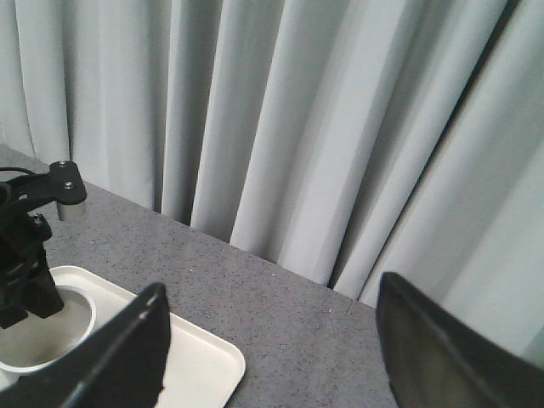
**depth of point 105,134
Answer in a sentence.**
By my estimate, point 105,134 is 755mm from the camera.

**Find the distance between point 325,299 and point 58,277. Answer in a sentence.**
From point 325,299 to point 58,277 it is 389mm.

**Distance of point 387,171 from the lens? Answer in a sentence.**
From the viewpoint of this photo, point 387,171 is 594mm away.

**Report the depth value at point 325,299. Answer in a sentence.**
By my estimate, point 325,299 is 661mm from the camera.

